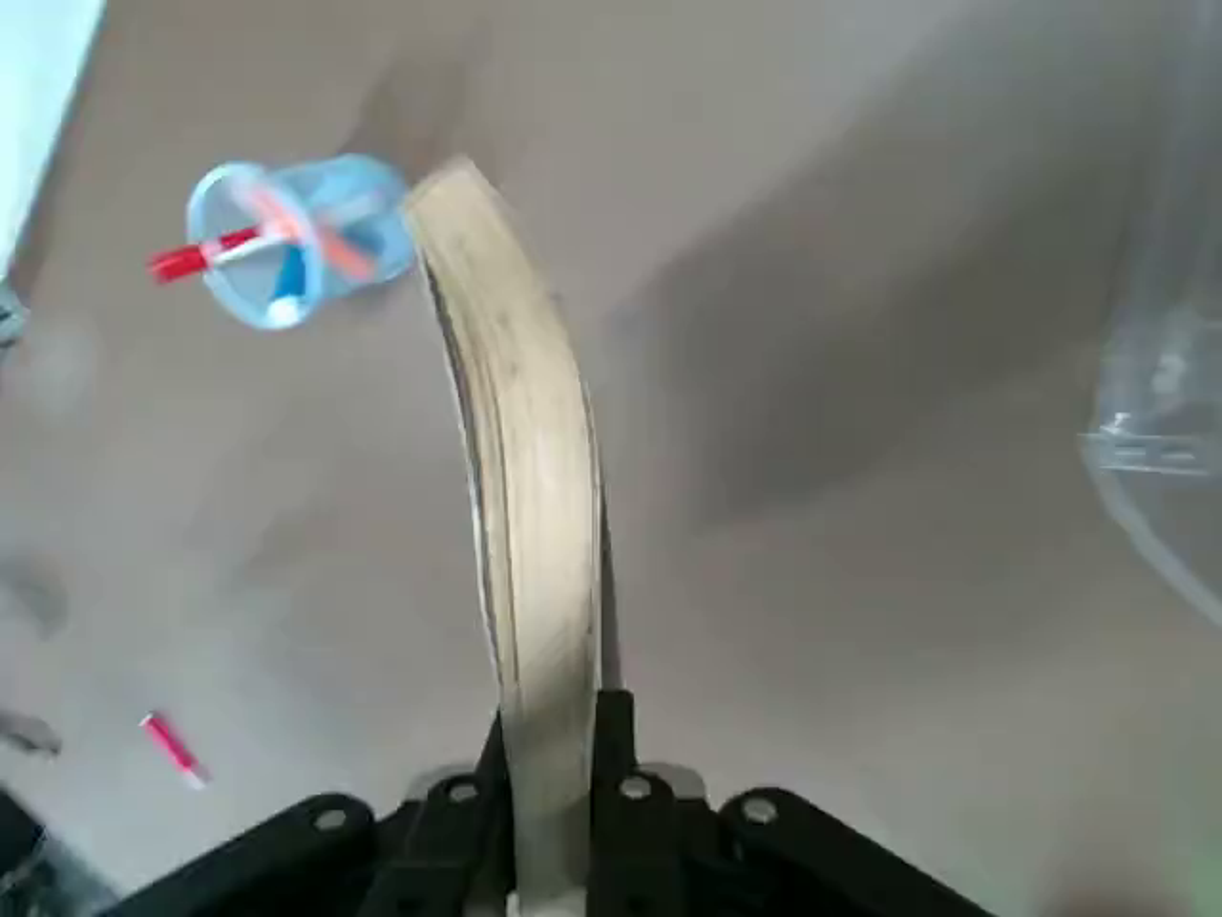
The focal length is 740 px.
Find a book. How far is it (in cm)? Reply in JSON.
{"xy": [516, 516], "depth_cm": 12.1}
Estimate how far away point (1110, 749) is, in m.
0.457
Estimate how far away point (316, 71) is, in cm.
45.6
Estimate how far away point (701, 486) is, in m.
0.487
